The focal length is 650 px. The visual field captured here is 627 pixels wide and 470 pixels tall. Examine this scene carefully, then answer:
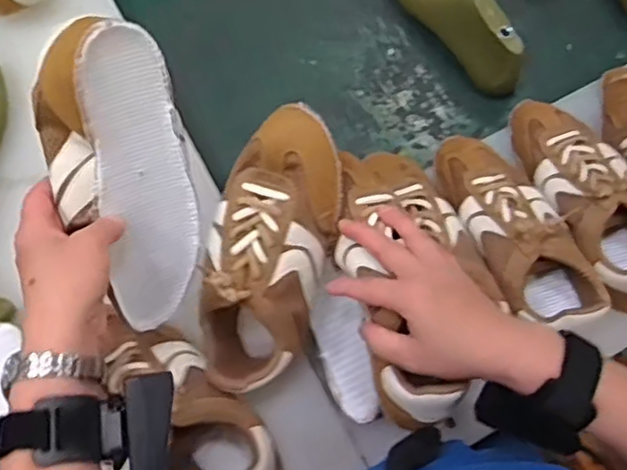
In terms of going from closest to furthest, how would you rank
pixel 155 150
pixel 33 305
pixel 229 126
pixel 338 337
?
pixel 33 305 < pixel 155 150 < pixel 338 337 < pixel 229 126

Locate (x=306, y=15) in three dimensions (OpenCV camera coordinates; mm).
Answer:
(-8, -268, 780)

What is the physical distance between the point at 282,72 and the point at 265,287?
0.34 metres

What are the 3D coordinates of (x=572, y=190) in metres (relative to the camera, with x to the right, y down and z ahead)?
(0.237, -0.041, 0.587)

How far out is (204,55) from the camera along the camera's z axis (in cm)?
73.8

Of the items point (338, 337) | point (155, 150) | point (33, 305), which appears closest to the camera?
point (33, 305)

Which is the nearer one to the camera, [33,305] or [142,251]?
[33,305]

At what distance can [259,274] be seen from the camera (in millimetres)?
492

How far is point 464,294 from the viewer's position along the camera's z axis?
0.45 metres

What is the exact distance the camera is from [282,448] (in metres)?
0.57

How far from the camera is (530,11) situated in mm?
775

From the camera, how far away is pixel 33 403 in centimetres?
36.5

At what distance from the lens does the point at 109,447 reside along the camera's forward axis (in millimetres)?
384

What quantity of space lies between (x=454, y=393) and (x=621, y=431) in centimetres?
10.7

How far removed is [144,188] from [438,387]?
250 millimetres

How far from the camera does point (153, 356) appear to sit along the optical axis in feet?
1.79

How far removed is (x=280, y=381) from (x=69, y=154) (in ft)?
0.89

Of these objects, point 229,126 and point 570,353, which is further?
point 229,126

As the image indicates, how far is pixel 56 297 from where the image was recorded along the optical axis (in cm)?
39.3

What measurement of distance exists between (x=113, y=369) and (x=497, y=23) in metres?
0.51

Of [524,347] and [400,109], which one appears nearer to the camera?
[524,347]

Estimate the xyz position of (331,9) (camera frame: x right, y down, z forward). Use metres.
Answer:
(0.022, -0.275, 0.779)

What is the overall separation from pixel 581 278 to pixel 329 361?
0.764 feet
